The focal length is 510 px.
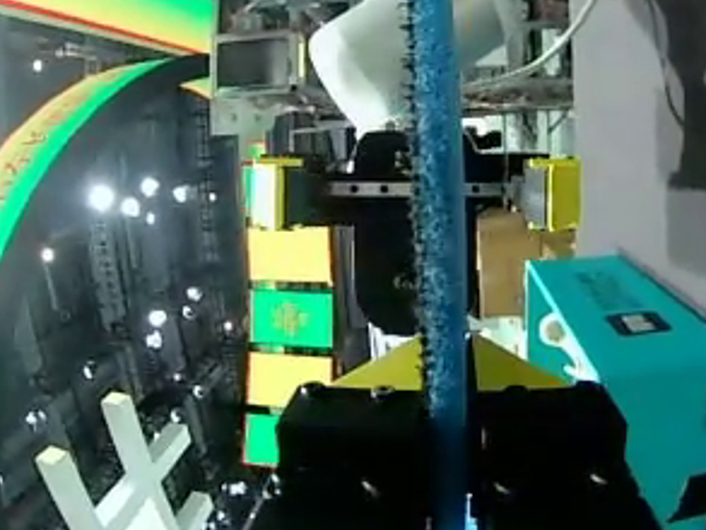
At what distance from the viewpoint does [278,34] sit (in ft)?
7.31

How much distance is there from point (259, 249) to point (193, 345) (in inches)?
70.27

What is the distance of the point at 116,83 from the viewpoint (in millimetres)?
5040

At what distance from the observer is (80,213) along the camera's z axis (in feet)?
17.28

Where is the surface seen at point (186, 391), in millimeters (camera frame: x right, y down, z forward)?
(-2505, 1933, 7173)

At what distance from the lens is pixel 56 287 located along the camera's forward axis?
5038 mm

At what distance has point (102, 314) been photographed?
5.66 meters

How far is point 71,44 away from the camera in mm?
4805

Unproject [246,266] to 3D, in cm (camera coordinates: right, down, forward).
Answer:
(-165.5, 6.3, 787.5)

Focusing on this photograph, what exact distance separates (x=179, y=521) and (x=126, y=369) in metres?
2.26

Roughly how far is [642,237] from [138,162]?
6.37 metres

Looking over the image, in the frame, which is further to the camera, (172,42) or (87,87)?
(172,42)

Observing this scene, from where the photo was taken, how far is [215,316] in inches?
307.19

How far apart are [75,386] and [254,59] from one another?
477.2 cm

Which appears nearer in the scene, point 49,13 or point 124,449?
point 49,13

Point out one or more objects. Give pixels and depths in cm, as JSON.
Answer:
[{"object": "insole", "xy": [437, 302], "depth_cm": 8.4}]

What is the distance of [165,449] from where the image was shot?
5.98 metres

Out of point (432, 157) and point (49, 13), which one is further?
point (49, 13)
